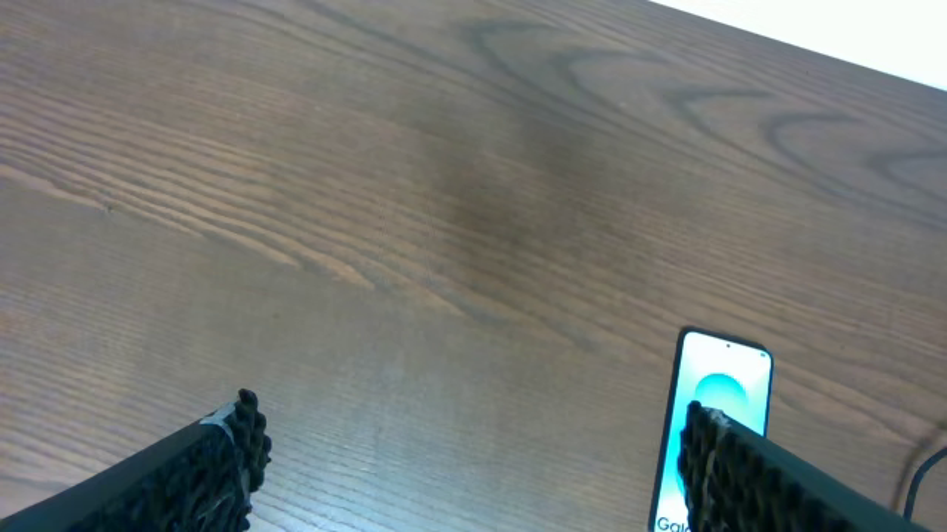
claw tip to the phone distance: 339 mm
